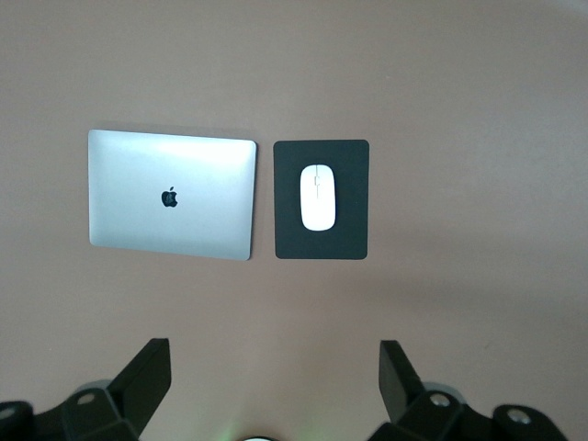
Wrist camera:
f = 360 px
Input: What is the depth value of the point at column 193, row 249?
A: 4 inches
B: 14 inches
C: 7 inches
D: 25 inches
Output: D
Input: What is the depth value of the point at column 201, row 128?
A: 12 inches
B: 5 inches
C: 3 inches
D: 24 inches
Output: D
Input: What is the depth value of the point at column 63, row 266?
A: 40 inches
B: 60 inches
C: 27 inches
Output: C
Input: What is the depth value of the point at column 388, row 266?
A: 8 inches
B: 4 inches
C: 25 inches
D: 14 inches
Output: C
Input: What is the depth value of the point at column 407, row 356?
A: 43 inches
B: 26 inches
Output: B
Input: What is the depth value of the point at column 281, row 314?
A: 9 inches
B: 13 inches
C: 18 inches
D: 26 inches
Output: D
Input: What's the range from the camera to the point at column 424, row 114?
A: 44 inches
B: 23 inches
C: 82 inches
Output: B
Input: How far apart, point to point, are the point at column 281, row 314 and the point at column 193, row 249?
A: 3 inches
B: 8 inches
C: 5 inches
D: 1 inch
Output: B
